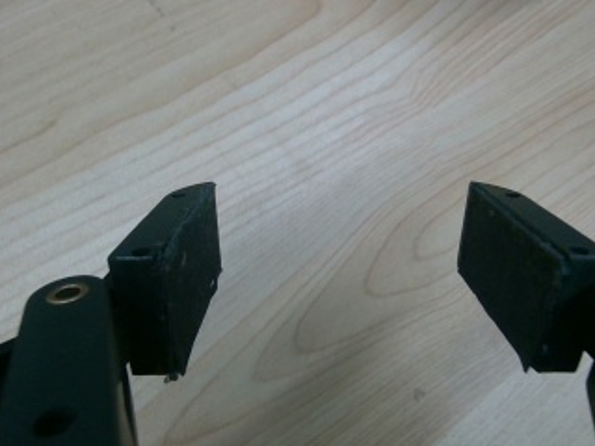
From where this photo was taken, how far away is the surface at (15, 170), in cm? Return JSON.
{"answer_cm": 15.8}
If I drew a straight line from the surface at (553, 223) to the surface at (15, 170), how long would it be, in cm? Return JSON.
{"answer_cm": 17.9}
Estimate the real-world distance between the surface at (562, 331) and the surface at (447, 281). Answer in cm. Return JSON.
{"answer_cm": 6.4}
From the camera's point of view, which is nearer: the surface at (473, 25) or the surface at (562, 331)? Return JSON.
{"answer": "surface at (562, 331)"}
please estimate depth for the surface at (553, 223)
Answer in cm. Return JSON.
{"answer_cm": 7.9}
